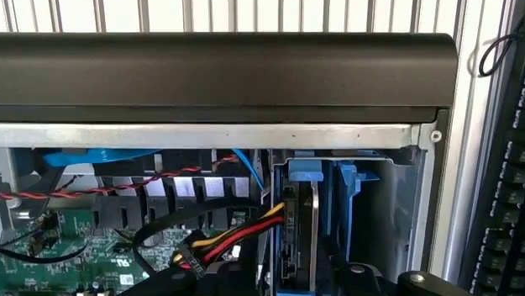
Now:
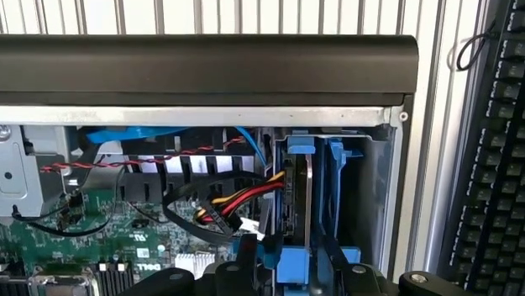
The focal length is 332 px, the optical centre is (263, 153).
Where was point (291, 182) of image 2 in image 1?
[292, 217]
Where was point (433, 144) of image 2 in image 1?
[451, 158]
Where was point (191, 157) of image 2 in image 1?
[176, 179]
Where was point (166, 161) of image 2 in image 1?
[145, 185]
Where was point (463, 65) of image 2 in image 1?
[486, 70]
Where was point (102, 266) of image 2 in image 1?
[79, 295]
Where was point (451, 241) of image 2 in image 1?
[471, 267]
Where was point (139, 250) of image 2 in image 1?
[122, 276]
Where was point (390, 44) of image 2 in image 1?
[422, 45]
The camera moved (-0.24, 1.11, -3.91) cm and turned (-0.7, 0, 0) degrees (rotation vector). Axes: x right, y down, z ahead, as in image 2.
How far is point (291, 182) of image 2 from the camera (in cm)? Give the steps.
Same point in image 1: (292, 217)
Lens distortion: small
Corrected for the turn = (292, 217) rotated by (0.7, 0, 0) degrees = (292, 213)
Shift in y = 213 - 182 = 31 px
Pixels from centre = 213 - 153 = 60 px
Depth = (focal length * move down - pixels from centre * move ahead) / shift = (332 * 1.11 - 60 * (-3.91)) / 31 = (368.52 - (-234.6)) / 31 = 603.12 / 31 = 19.5 cm
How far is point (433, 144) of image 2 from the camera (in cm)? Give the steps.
Same point in image 1: (451, 158)
Lens distortion: small
Corrected for the turn = (451, 158) rotated by (0.7, 0, 0) degrees = (451, 154)
Shift in x = 451 - 433 = 18 px
Pixels from centre = 451 - 263 = 188 px
Depth = (focal length * move right - pixels from centre * move ahead) / shift = (332 * (-0.24) - 188 * (-3.91)) / 18 = (-79.68 - (-735.08)) / 18 = 655.4 / 18 = 36.4 cm
